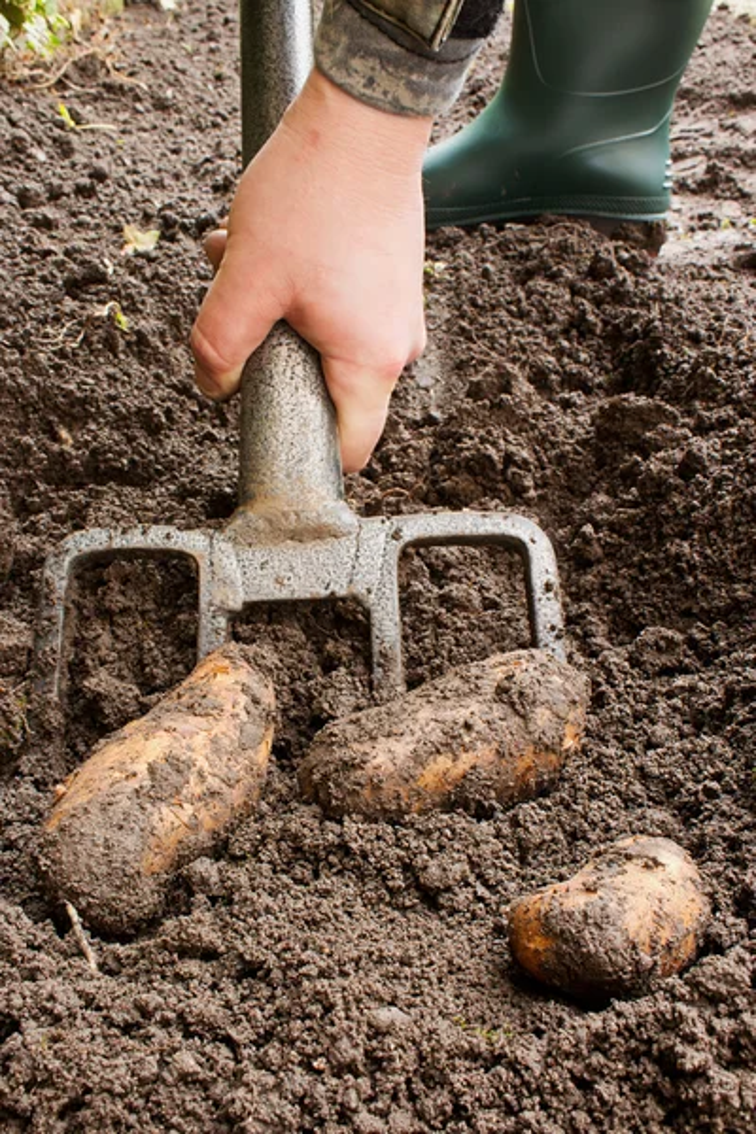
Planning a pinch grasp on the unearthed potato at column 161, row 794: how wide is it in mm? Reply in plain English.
The unearthed potato at column 161, row 794 is approximately 49 mm in width.

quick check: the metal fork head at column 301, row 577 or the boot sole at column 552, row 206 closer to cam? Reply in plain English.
Between the metal fork head at column 301, row 577 and the boot sole at column 552, row 206, the one closer to the camera is the metal fork head.

